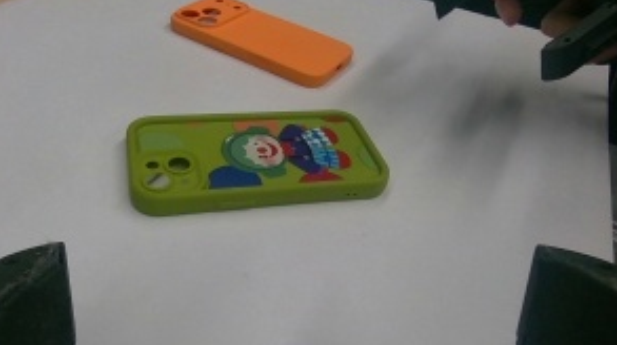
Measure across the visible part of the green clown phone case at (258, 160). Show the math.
Physical size ≈ 15.0 cm
Edge pixels: (129, 166), (380, 156)
Size in pixels = √((380 - 129)² + (166 - 156)²) = 251 px
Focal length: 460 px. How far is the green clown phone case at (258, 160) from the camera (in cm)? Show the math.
Depth = focal length × physical size / size in pixels = 460 × 15.0 / 251 = 27.5 cm
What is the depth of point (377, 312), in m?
0.22
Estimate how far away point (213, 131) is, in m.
0.28
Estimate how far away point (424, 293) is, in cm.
23.0
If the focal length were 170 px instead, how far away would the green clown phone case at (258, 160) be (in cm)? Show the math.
Depth = focal length × physical size / size in pixels = 170 × 15.0 / 251 = 10.2 cm
